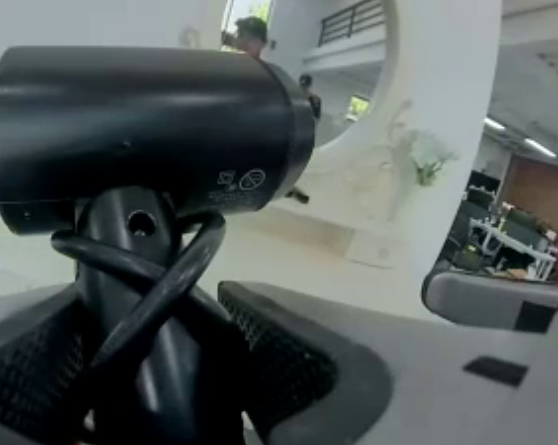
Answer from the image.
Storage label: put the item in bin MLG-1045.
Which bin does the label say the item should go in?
MLG-1045

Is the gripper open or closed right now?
The gripper is partly open, with its jaws on either side of a black handle.

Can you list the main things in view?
Hair dryer, cord, gripper jaws, mirror, white flowers, desks, chairs

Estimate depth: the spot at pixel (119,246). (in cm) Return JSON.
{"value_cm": 9.0}

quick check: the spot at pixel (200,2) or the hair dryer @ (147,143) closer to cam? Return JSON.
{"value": "hair dryer @ (147,143)"}

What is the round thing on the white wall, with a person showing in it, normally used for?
Seeing your reflection

